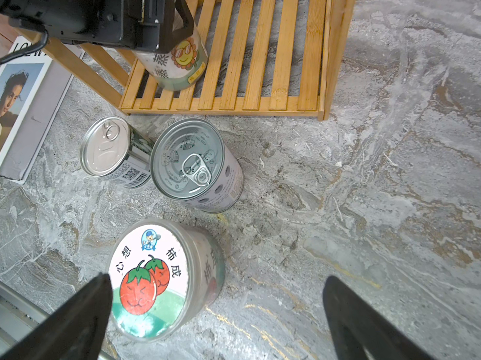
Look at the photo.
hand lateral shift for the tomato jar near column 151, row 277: 5.2 cm to the left
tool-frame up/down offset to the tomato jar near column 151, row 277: 7.0 cm down
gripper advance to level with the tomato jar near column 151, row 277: 5.8 cm
